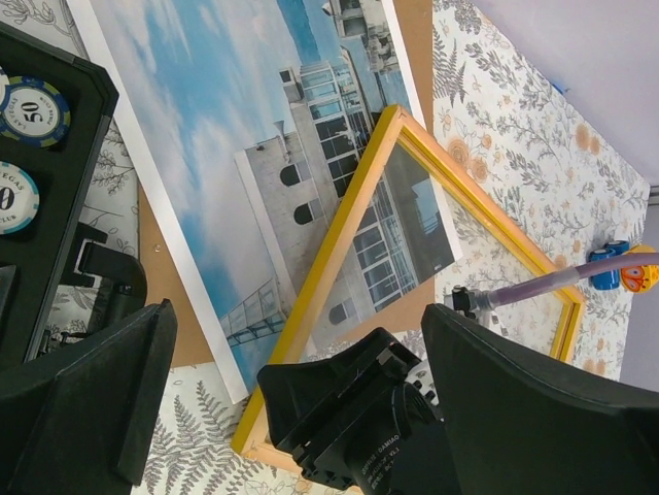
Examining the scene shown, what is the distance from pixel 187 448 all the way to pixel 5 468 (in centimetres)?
29.7

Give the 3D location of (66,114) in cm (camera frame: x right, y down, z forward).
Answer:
(-15.2, -7.6, 24.6)

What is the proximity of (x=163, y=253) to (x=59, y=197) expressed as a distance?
0.293 ft

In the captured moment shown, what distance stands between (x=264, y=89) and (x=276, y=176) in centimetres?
7.2

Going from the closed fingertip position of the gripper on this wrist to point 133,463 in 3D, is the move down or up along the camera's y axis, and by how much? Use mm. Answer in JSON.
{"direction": "down", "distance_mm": 35}

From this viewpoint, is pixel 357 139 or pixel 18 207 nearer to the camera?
pixel 18 207

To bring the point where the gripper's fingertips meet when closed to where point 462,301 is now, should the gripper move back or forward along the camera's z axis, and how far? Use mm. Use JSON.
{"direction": "forward", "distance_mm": 125}

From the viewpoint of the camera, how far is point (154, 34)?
0.308 metres

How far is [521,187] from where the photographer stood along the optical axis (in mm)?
584

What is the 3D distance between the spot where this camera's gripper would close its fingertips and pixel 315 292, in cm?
22.4

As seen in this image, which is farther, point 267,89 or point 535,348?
point 535,348

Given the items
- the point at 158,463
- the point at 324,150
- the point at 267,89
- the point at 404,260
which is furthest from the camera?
the point at 404,260

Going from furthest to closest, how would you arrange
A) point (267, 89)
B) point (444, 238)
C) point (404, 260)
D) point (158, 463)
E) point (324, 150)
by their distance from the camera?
point (444, 238) → point (404, 260) → point (324, 150) → point (267, 89) → point (158, 463)

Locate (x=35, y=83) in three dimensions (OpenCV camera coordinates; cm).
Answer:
(-16.4, -9.2, 23.7)

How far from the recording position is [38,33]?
0.880 feet

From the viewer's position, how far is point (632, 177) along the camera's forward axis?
2.562 feet

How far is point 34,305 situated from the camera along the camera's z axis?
8.89 inches

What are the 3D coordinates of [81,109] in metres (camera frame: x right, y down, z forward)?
(-0.140, -0.078, 0.241)

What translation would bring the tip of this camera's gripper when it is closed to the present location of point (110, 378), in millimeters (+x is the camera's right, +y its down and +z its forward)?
(-39, 9, -52)

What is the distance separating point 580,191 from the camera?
0.675 metres

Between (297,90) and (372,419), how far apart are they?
270 millimetres

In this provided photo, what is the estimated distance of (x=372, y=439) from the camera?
0.825ft

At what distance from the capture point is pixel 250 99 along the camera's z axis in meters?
0.353

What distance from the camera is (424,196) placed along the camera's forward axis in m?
0.471

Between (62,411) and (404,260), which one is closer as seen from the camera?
(62,411)

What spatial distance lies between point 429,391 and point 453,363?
167 mm

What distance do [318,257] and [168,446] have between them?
0.188m
